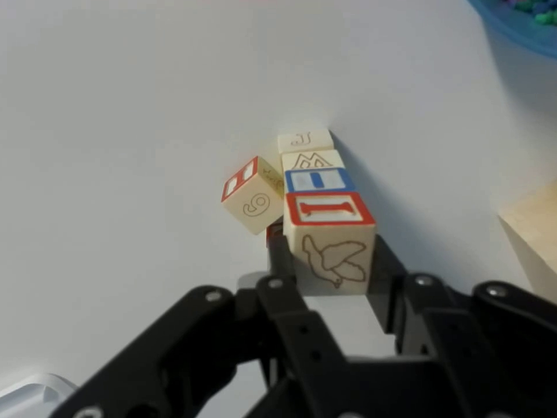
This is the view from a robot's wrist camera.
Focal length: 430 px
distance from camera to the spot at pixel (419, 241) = 29.7 cm.
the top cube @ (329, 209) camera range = 16.5 cm.
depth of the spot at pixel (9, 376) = 35.2 cm.
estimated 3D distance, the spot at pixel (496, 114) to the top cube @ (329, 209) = 15.1 cm.
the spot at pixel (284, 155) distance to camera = 22.6 cm.
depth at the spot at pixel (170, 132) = 25.3 cm.
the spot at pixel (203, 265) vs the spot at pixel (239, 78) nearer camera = The spot at pixel (239, 78).
